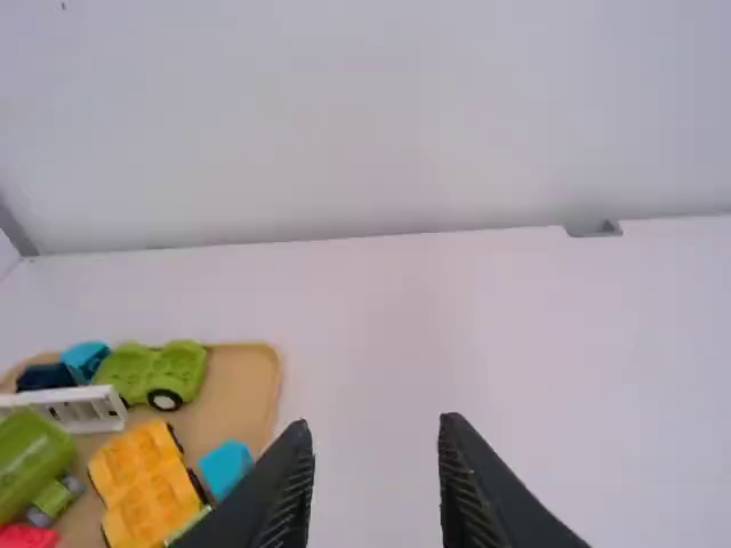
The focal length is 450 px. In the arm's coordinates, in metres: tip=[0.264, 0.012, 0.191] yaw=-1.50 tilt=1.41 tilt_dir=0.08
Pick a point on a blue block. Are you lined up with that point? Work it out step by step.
Blue block: pixel (226, 462)
Going straight down, the gripper lands: below the image
Offset right in the image ≈ -0.120 m
Offset up in the image ≈ 0.120 m
Image right, in the arm's axes = (cos(yaw), sin(yaw)) = (cos(-1.50), sin(-1.50)) = (0.071, -0.997)
Image up, in the arm's axes = (-sin(yaw), cos(yaw)) = (0.997, 0.071)
Move = offset right × image right + offset up × image up = -0.120 × (0.071, -0.997) + 0.120 × (0.997, 0.071) = (0.111, 0.128) m
Goal = tip + move = (0.264, 0.012) + (0.111, 0.128) = (0.375, 0.140) m
Distance to move = √(0.111² + 0.128²) = 0.169 m
Lined up (within 0.02 m)? 0.169 ≥ 0.02, so no
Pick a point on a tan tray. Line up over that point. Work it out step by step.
Tan tray: pixel (234, 405)
Going straight down, the gripper lands: below the image
Offset right in the image ≈ -0.140 m
Offset up in the image ≈ 0.191 m
Image right, in the arm's axes = (cos(yaw), sin(yaw)) = (cos(-1.50), sin(-1.50)) = (0.071, -0.997)
Image up, in the arm's axes = (-sin(yaw), cos(yaw)) = (0.997, 0.071)
Move = offset right × image right + offset up × image up = -0.140 × (0.071, -0.997) + 0.191 × (0.997, 0.071) = (0.180, 0.153) m
Goal = tip + move = (0.264, 0.012) + (0.180, 0.153) = (0.444, 0.165) m
Distance to move = √(0.180² + 0.153²) = 0.236 m
Lined up before the move (within 0.02 m)? 0.236 ≥ 0.02, so no
